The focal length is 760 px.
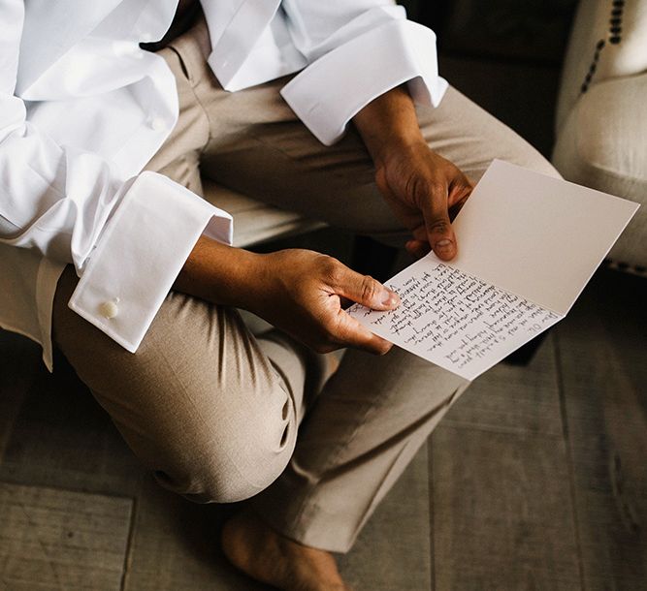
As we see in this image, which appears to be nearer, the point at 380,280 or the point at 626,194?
the point at 626,194

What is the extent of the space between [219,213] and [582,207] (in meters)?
0.37

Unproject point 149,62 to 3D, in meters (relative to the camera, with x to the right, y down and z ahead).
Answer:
(-0.20, -0.27, 0.87)

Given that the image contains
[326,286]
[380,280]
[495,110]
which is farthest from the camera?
[495,110]

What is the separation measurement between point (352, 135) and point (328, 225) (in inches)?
5.3

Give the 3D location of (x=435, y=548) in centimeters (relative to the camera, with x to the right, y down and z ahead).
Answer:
(16, 37, 111)

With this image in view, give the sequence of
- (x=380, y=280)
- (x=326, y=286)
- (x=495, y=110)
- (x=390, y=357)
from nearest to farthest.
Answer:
(x=326, y=286)
(x=390, y=357)
(x=380, y=280)
(x=495, y=110)

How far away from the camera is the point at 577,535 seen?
3.78ft

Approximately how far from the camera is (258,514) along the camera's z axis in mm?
1044

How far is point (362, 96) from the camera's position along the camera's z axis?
36.8 inches

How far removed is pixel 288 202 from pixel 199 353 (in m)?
0.30

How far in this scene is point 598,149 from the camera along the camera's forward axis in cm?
108

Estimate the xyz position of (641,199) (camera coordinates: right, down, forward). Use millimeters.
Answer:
(453, -137, 1084)

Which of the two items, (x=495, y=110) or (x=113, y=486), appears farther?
(x=495, y=110)

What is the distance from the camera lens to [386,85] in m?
0.93

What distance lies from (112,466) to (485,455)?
0.58 meters

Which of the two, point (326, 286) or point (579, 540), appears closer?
point (326, 286)

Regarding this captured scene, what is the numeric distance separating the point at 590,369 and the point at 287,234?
25.2 inches

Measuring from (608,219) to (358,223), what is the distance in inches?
13.5

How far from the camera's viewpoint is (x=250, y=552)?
1.03m

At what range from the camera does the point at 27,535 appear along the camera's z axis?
41.5 inches

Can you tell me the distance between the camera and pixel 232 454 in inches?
31.6

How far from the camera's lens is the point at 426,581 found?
42.6 inches
